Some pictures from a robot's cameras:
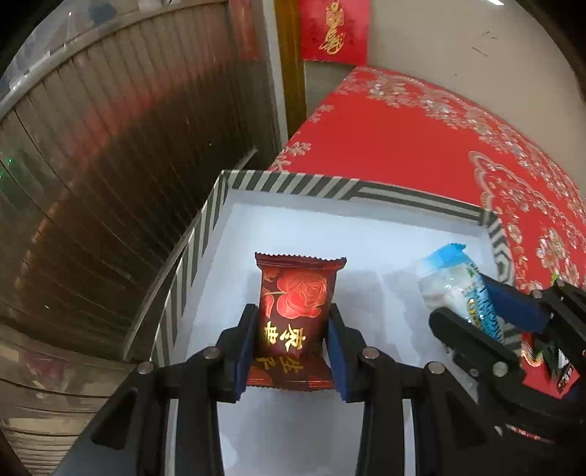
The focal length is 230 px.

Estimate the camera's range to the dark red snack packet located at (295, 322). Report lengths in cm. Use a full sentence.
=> The dark red snack packet located at (295, 322) lies at roughly 10.0 centimetres from the camera.
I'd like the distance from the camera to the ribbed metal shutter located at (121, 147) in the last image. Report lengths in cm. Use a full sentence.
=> In camera coordinates, the ribbed metal shutter located at (121, 147) in the last image has a depth of 22.0 centimetres.
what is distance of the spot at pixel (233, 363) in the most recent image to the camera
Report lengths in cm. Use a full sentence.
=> The camera sees the spot at pixel (233, 363) in the most recent image at a depth of 7.4 centimetres.
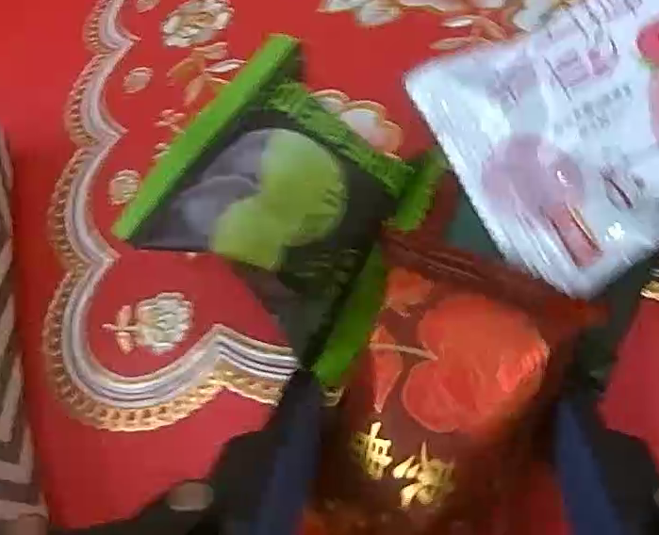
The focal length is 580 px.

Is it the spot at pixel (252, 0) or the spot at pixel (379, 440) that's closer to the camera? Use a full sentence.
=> Measured from the camera, the closer of the spot at pixel (252, 0) and the spot at pixel (379, 440) is the spot at pixel (379, 440).
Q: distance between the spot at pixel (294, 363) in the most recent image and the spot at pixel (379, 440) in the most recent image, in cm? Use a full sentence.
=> The actual distance between the spot at pixel (294, 363) in the most recent image and the spot at pixel (379, 440) in the most recent image is close to 4.0 centimetres.
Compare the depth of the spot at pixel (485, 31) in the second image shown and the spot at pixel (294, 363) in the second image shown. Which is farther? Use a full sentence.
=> Looking at the spot at pixel (485, 31) in the second image shown and the spot at pixel (294, 363) in the second image shown, the one further back is the spot at pixel (485, 31) in the second image shown.
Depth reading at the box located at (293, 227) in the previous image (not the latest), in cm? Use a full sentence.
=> Along the camera's viewing axis, the box located at (293, 227) in the previous image (not the latest) is 16.3 centimetres out.
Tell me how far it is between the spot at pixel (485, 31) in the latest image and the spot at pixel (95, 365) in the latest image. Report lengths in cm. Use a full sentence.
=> Going straight from the spot at pixel (485, 31) in the latest image to the spot at pixel (95, 365) in the latest image covers 15.4 centimetres.
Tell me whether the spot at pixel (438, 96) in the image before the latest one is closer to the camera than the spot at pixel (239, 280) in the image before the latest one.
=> no
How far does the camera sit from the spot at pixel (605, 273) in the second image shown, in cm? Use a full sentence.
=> Along the camera's viewing axis, the spot at pixel (605, 273) in the second image shown is 10.7 centimetres out.
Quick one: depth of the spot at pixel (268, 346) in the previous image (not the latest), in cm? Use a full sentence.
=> The camera's distance to the spot at pixel (268, 346) in the previous image (not the latest) comes out to 9.9 centimetres.
